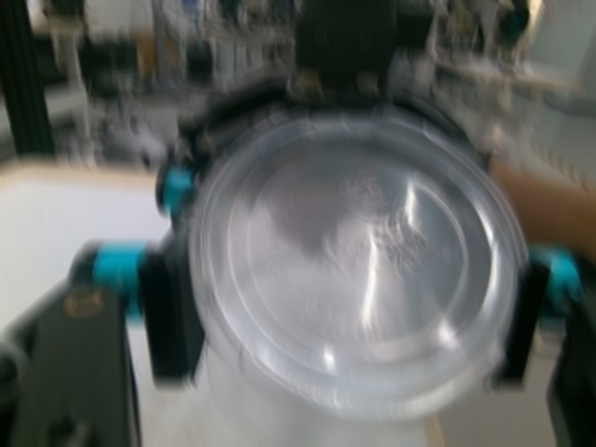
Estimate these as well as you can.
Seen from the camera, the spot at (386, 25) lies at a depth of 17.0 cm.
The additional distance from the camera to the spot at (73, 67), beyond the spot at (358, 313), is 238.1 cm.
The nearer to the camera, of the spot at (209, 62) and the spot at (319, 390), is the spot at (319, 390).
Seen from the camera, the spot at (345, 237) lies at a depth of 8.2 cm.
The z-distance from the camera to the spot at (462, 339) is 7.5 cm.
